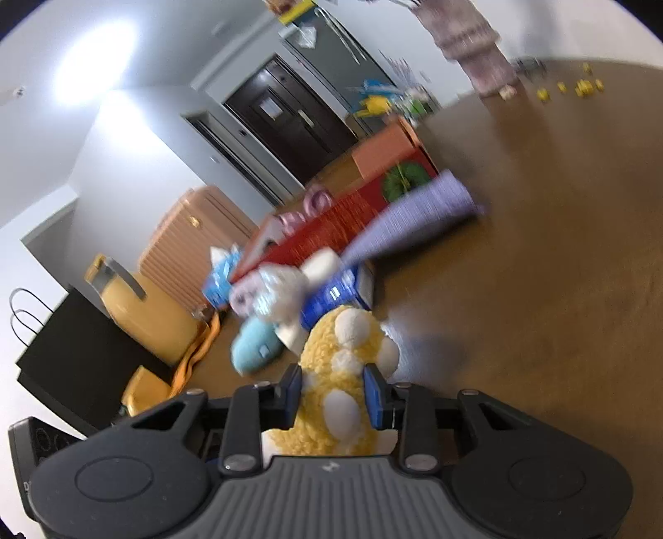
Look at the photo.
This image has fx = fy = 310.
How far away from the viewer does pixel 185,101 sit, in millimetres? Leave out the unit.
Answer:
3148
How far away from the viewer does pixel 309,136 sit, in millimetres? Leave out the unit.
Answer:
4354
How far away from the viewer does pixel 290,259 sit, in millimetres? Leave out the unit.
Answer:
407
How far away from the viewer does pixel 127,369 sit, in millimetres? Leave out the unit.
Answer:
584
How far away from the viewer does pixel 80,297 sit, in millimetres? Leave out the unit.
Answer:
555
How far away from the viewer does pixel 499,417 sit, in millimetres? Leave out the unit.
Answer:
73
